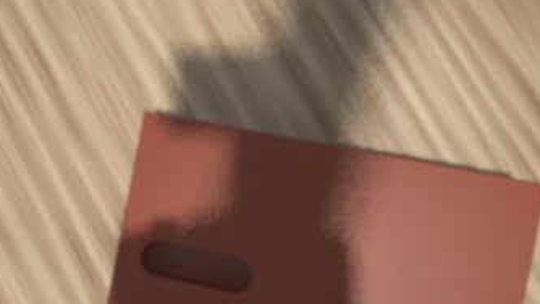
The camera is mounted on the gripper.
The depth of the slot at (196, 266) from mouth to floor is 1.1 centimeters.
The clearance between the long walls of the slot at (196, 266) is 1.6 centimeters.
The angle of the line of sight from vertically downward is 6°.
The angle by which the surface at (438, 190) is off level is 0°.
